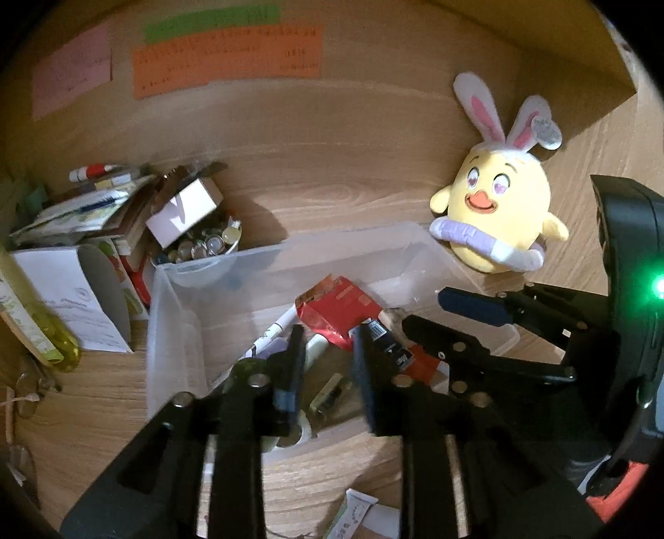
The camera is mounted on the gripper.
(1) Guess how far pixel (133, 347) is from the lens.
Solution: roughly 19.7 centimetres
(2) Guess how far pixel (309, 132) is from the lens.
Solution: roughly 26.2 centimetres
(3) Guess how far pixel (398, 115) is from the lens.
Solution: roughly 27.1 centimetres
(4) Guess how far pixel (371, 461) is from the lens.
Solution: roughly 15.2 centimetres
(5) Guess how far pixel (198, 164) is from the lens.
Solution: roughly 24.6 centimetres
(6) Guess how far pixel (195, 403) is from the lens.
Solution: roughly 6.6 centimetres
